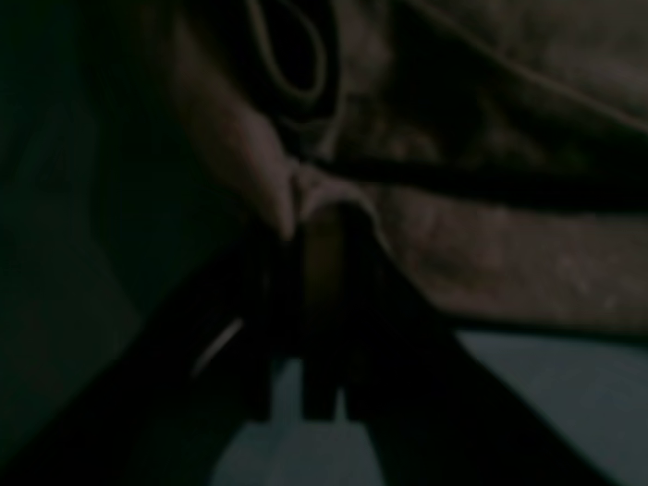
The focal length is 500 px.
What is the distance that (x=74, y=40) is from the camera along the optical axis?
10.2 centimetres

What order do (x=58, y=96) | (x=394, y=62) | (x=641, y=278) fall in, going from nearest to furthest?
(x=58, y=96)
(x=394, y=62)
(x=641, y=278)

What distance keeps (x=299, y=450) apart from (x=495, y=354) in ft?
0.188

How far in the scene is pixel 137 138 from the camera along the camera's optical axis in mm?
106

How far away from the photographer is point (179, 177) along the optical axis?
108mm

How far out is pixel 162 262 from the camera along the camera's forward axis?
110mm

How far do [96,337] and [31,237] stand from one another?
0.025 m

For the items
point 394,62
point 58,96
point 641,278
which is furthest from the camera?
point 641,278

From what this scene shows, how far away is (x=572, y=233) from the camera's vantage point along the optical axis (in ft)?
0.479

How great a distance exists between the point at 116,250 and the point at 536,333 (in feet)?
0.358

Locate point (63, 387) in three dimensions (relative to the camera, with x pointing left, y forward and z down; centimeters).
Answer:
(5.7, 10.6, 3.2)

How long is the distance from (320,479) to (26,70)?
115mm

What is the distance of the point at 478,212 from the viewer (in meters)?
0.136

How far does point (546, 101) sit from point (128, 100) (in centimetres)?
10.2

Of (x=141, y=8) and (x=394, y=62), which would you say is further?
(x=394, y=62)

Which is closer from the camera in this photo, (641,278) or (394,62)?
(394,62)

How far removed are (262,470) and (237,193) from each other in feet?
0.227

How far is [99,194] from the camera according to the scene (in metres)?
0.105

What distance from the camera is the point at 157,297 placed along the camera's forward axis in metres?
0.110

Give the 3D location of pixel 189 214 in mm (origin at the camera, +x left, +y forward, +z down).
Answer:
(30, 110, -6)

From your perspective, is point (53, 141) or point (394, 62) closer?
point (53, 141)

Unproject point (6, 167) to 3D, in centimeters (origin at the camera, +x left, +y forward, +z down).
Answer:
(6.4, 10.0, -1.5)

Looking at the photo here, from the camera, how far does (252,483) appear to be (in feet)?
0.398
